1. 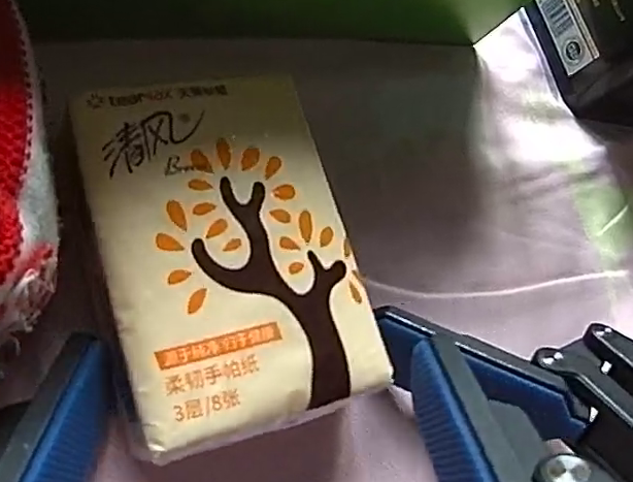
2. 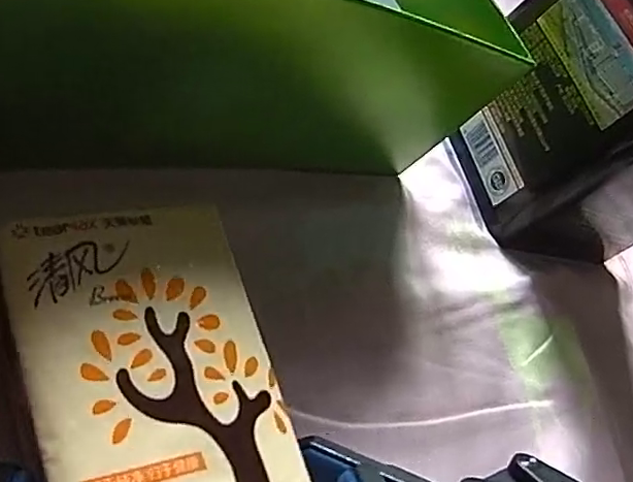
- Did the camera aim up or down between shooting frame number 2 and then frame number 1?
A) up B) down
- B) down
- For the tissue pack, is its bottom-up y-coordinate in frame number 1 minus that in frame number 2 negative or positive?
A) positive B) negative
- A) positive
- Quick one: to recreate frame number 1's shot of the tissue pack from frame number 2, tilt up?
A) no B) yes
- A) no
